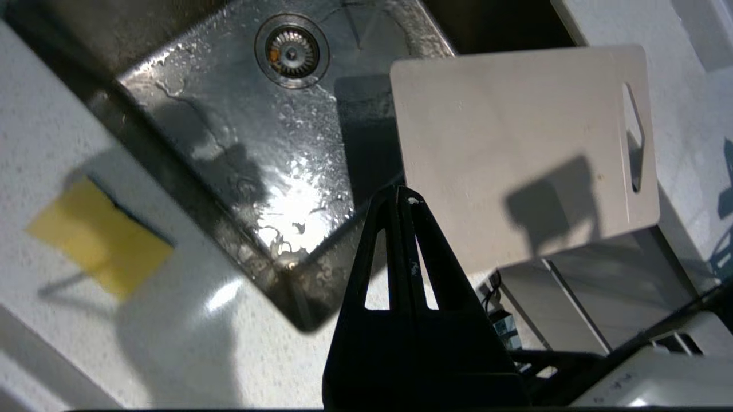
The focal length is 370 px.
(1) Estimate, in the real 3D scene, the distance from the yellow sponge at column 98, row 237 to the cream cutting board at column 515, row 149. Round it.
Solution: 45 cm
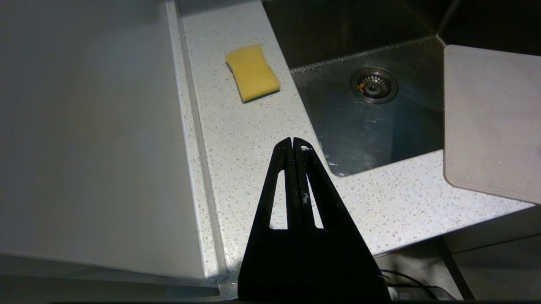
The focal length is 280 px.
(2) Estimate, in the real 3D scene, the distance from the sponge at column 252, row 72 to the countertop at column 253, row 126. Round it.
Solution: 9 cm
